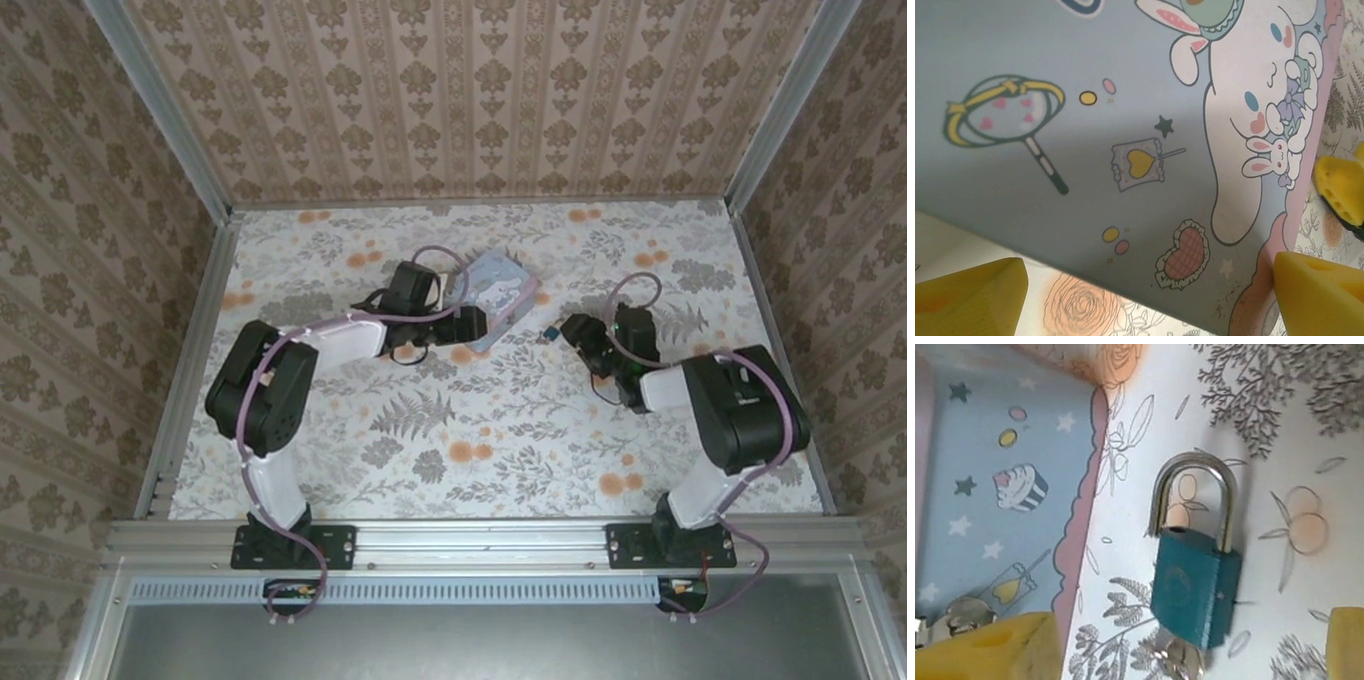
tool tip to the key seen at (x=1178, y=661) = 2.0 inches
gap fingertips the padlock seen at (x=1197, y=583) = 1.5 inches
